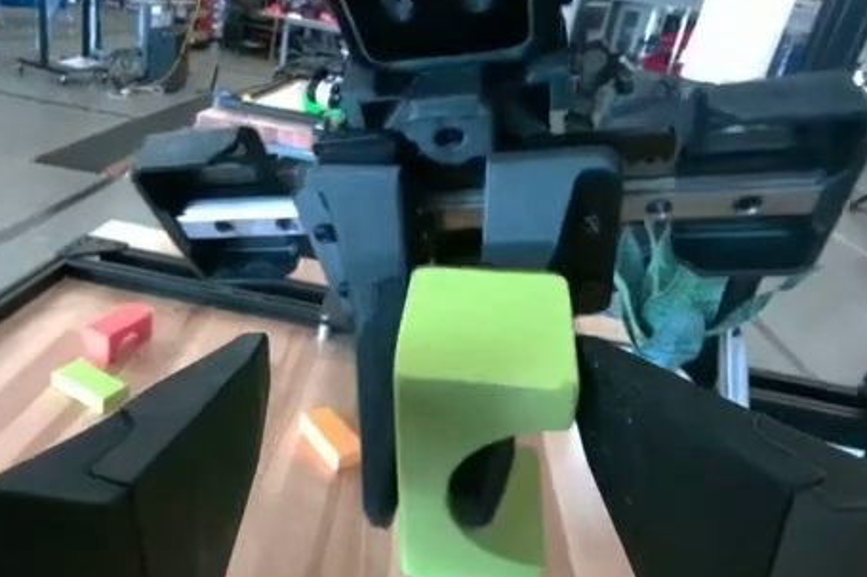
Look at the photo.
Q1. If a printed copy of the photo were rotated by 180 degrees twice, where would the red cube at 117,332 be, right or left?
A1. left

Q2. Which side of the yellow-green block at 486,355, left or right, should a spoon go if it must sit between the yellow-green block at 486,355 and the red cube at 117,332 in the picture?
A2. left

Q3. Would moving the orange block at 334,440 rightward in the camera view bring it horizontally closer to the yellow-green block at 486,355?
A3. yes

